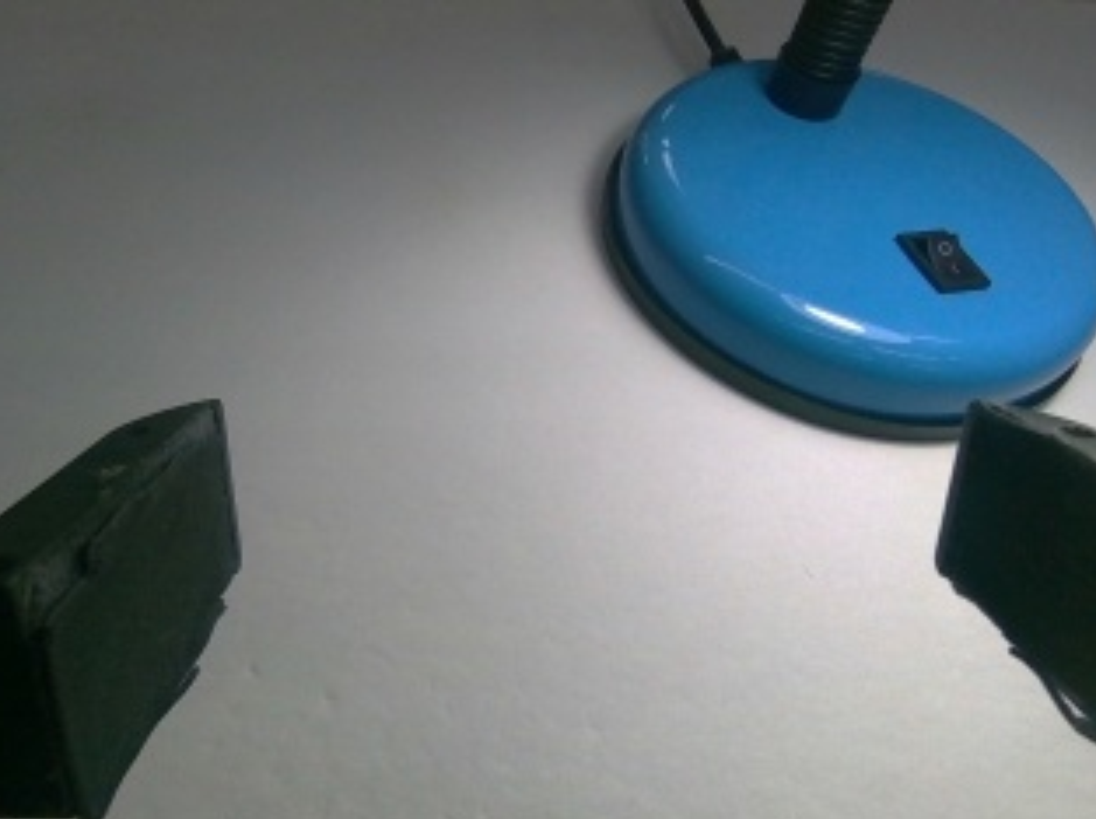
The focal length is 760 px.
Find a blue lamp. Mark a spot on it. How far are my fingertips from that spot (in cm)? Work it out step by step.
Where the fingertips would meet: at (575, 433), depth ≈ 11.2 cm
Blue lamp: at (859, 253), depth ≈ 19.2 cm
Ahead = object depth - fingertip depth = 19.2 - 11.2 = 8.0 cm
Right of the fingertips ≈ 7.9 cm
Down from the fingertips ≈ -4.4 cm
Total distance = √(ahead² + right² + down²) = √(8.0² + 7.9² + (-4.4)²) = 12.1 cm
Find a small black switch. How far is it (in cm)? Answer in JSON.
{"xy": [933, 250], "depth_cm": 19.2}
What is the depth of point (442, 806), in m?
0.129
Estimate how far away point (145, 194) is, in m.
0.213
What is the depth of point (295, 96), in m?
0.250
